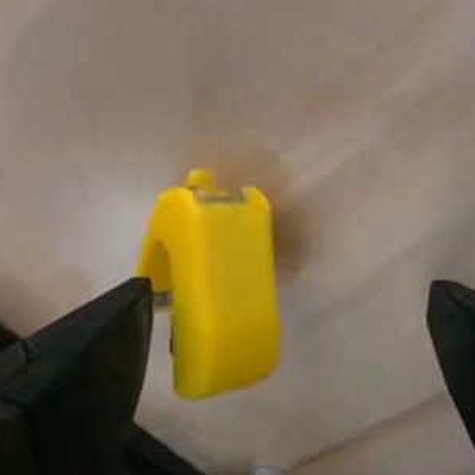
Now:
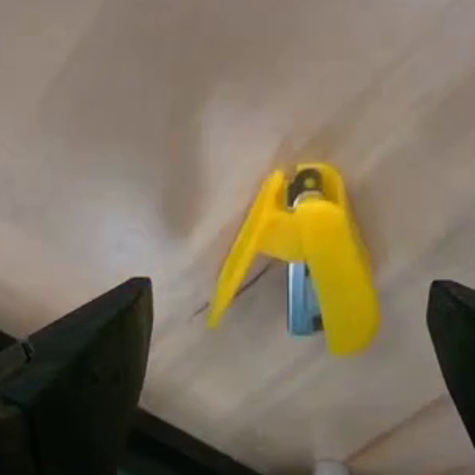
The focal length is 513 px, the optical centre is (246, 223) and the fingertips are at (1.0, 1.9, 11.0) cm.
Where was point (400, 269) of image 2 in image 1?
[354, 280]
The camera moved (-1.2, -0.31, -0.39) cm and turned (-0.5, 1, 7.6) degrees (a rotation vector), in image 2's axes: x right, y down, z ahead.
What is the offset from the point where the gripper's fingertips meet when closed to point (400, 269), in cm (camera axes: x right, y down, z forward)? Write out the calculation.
Match in image 1: (354, 280)
Lens distortion: small
With the camera's turn undone = (354, 280) rotated by (0.5, -1, -7.6) degrees = (351, 261)
Shift in x = 351 − 400 = -49 px
Pixels from centre = 351 − 246 = 105 px
Depth = (focal length × move right − pixels from centre × move ahead) / shift = (513 × (-1.2) − 105 × (-0.39)) / (-49) = (-615.6 − (-40.95)) / (-49) = -574.65 / (-49) = 11.7 cm
Right of the camera = (x − centre x) × depth / focal length = (400 − 246) × 11.7 / 513 = 3.5 cm
Down from the camera = (y − centre y) × depth / focal length = (269 − 223) × 11.7 / 513 = 1.0 cm
Offset = (right, down, depth) − fingertips = (3.5, 1.0, 11.7) − (1.0, 1.9, 11.0) = (2.5, -0.9, 0.7) cm
Is that point where the fingertips would close? maybe
